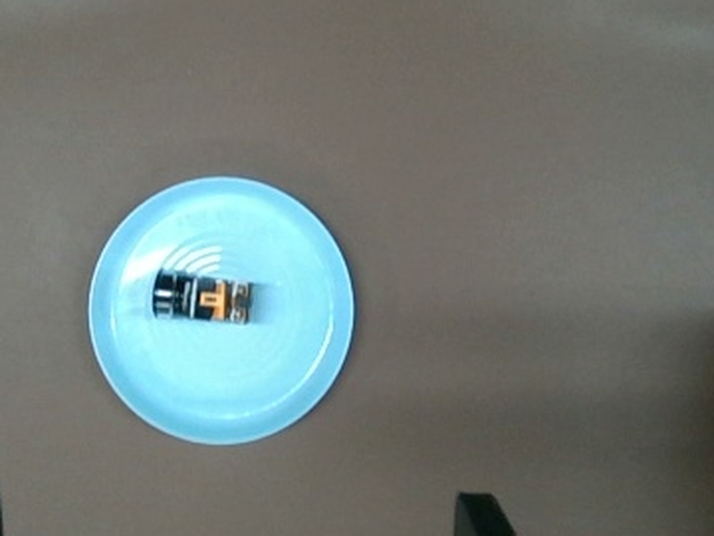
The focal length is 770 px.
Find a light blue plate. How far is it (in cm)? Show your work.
Location: (215, 384)
Endpoints: (90, 311), (354, 311)
Size in the image = 354 - 90 = 264 px
Real size ~ 18.6 cm
Distance = focal length * real size / size in the image = 770 * 18.6 / 264 = 54.3 cm
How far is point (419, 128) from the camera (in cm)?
56.0
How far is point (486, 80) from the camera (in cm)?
56.1
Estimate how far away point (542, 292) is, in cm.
55.1
